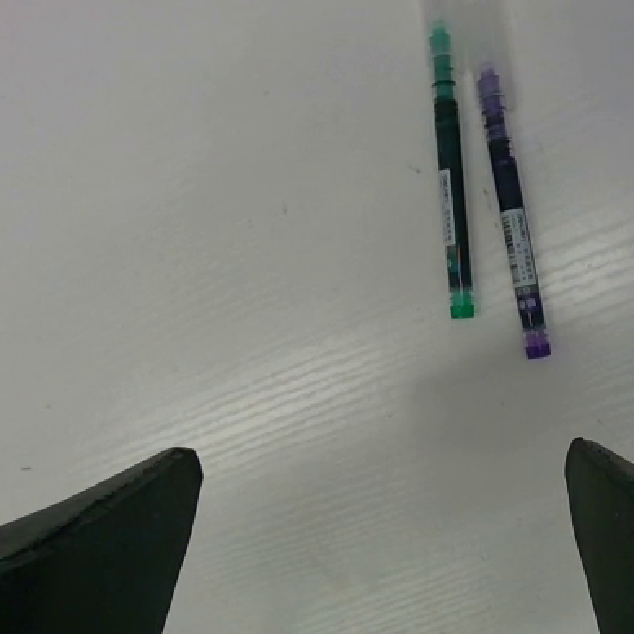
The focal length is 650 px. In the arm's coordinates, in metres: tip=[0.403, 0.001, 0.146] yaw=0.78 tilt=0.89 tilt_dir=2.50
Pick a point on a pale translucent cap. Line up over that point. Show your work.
Pale translucent cap: pixel (483, 25)
Spot straight below the gripper: (446, 422)
Offset right in the image ≈ 0.018 m
Offset up in the image ≈ 0.156 m
Image right, in the arm's axes = (cos(yaw), sin(yaw)) = (cos(0.78), sin(0.78)) = (0.711, 0.703)
Image up, in the arm's axes = (-sin(yaw), cos(yaw)) = (-0.703, 0.711)
Move = offset right · image right + offset up · image up = 0.018 · (0.711, 0.703) + 0.156 · (-0.703, 0.711) = (-0.097, 0.124) m
New position = tip + move = (0.403, 0.001) + (-0.097, 0.124) = (0.306, 0.125) m
Length of the move = √((-0.097)² + 0.124²) = 0.157 m
Lined up to begin with (within 0.02 m)? 0.157 ≥ 0.02, so no
